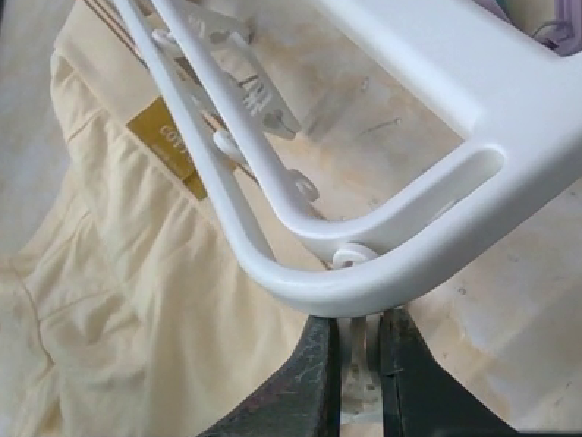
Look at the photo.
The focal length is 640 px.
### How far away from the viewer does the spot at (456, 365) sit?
0.213 meters.

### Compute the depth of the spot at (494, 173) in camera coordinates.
0.127 meters.

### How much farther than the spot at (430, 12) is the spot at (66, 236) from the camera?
0.215 meters.

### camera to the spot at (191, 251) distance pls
0.306 meters.

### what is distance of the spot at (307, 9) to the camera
0.300 meters.

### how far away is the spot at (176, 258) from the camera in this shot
0.306 meters.

